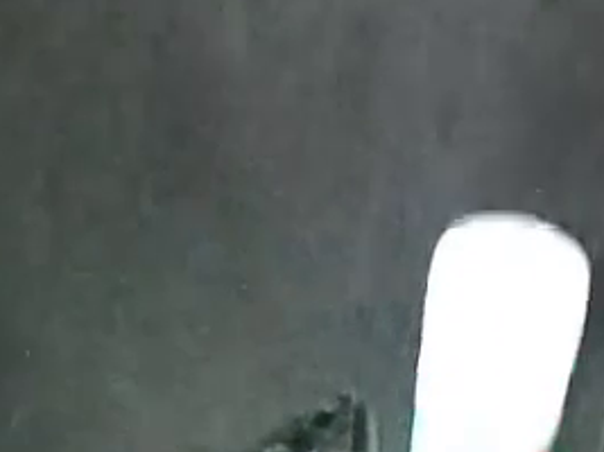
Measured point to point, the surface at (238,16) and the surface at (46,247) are 4.8 cm apart.
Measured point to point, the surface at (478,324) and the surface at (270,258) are 3.2 cm apart.
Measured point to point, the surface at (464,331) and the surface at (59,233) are 5.9 cm apart.
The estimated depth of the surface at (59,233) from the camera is 15.1 cm.
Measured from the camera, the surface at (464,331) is 13.5 cm away.
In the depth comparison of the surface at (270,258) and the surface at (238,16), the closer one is the surface at (238,16).
